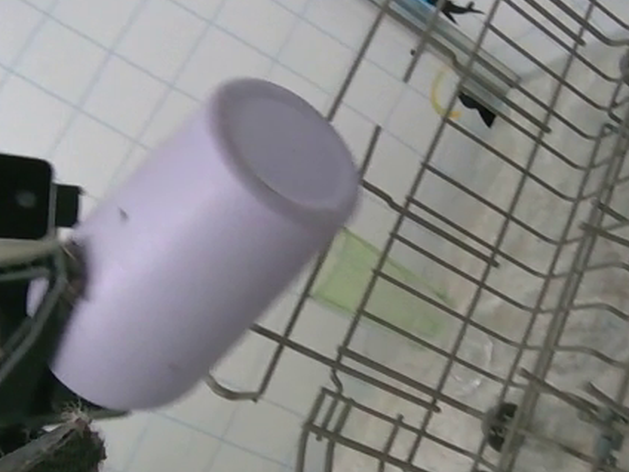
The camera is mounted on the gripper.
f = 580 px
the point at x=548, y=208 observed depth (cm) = 54.0
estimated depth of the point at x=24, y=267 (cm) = 23.4
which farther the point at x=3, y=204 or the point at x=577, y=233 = point at x=577, y=233
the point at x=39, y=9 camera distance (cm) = 67.1
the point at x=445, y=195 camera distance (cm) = 79.9
